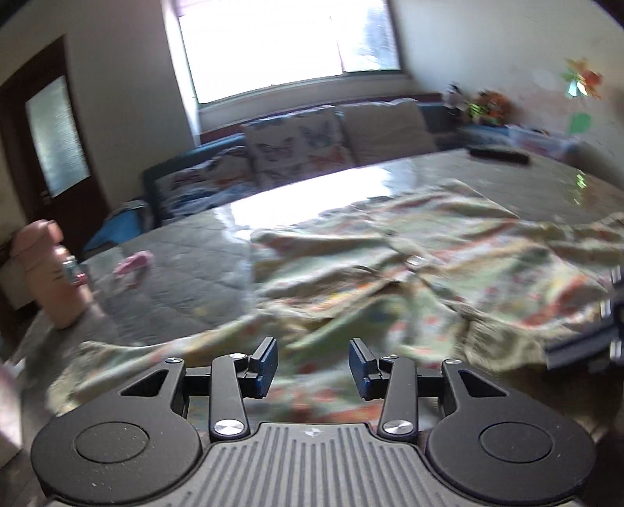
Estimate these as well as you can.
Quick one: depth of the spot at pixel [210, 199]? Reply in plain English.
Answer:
The camera is separated from the spot at pixel [210, 199] by 1504 millimeters.
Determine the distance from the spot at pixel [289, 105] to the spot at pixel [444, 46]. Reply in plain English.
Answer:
A string stretched from the spot at pixel [289, 105] to the spot at pixel [444, 46] would measure 1501 millimeters.
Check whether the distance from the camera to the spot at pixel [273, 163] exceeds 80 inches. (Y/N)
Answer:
N
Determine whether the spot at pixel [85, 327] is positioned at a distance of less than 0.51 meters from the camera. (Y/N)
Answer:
Y
